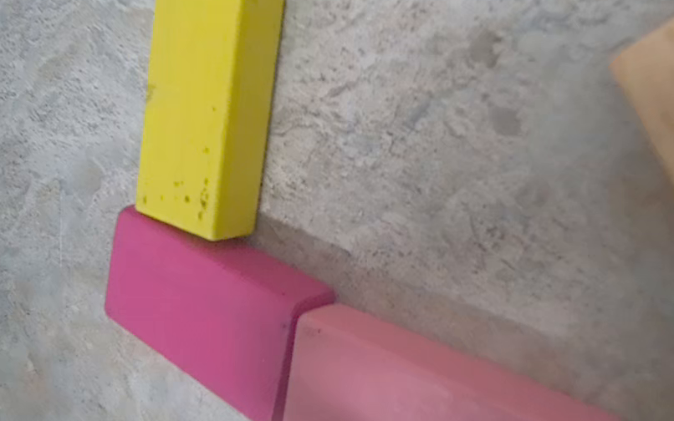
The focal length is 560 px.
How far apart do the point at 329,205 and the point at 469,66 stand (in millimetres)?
43

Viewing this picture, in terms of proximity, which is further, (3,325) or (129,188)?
(3,325)

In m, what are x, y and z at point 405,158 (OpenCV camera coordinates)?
(0.014, -0.010, 0.116)

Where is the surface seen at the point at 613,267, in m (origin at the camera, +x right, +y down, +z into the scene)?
(0.047, 0.009, 0.094)

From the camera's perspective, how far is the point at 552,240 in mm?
99

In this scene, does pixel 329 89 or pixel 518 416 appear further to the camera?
pixel 329 89

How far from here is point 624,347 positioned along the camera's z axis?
0.094 m

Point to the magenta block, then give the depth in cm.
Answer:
[199,315], 13.4 cm

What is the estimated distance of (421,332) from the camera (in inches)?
4.60

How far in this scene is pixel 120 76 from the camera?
0.170 m

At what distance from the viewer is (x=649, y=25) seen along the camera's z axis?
0.286ft

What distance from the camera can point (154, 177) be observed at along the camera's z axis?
0.141 metres

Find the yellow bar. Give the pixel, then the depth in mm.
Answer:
(216, 18), 125 mm

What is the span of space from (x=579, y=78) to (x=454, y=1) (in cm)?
2.8

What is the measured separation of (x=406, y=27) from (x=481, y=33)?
0.016m

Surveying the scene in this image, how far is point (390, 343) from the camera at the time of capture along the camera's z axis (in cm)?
10.7

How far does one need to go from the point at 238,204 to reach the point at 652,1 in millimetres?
93

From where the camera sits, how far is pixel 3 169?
215mm

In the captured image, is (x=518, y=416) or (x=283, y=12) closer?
(x=518, y=416)
